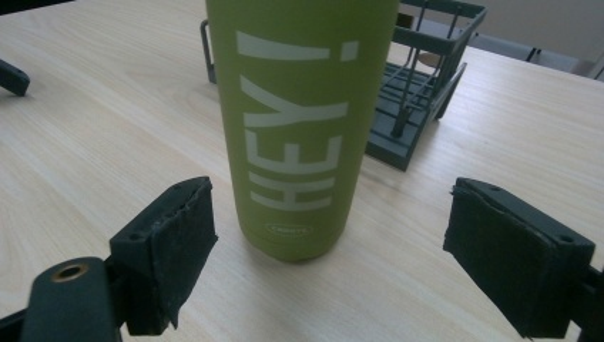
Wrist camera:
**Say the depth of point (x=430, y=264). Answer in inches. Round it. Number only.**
8

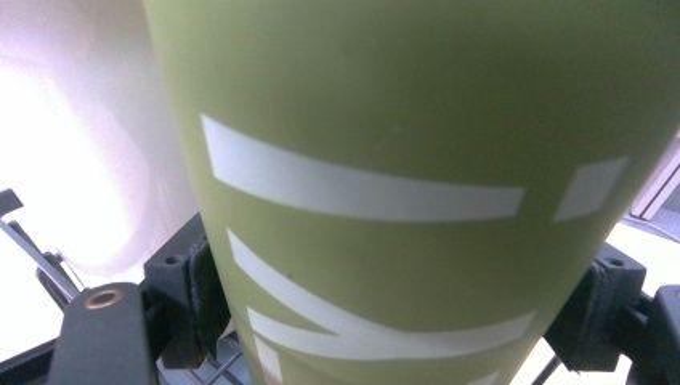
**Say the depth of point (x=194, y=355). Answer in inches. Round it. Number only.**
3

